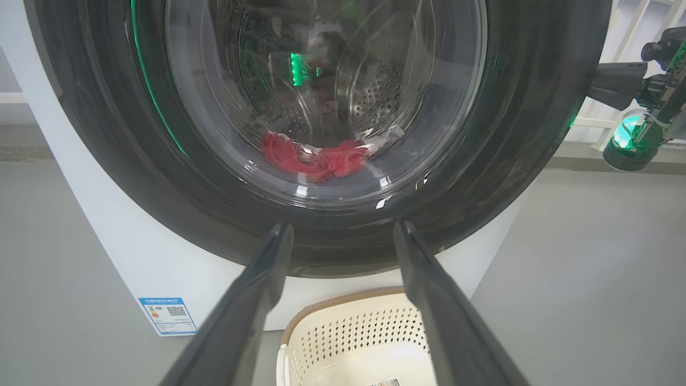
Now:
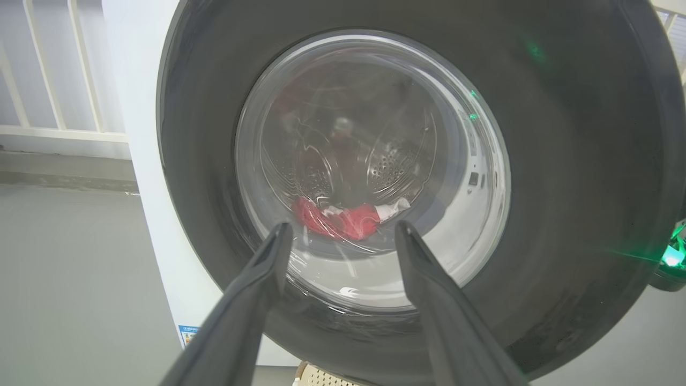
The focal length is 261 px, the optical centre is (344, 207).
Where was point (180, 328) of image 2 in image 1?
[141, 301]
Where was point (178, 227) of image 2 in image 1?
[104, 176]
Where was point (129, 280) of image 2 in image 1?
[88, 254]
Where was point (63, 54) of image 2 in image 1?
out of view
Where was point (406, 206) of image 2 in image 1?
[399, 133]
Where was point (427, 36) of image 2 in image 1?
out of view
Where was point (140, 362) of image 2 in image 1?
[107, 341]
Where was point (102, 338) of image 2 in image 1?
[62, 320]
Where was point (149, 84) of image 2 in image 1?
out of view
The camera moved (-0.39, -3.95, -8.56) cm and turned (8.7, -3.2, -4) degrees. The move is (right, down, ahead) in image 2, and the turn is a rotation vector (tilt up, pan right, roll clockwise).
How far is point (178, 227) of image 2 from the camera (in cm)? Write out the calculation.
Match in image 1: (104, 176)
Lens distortion: too large to triangulate
Estimated depth ≈ 39.0 cm
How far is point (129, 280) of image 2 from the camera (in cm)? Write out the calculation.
Match in image 1: (88, 254)
Lens distortion: too large to triangulate
Estimated depth ≈ 75.9 cm
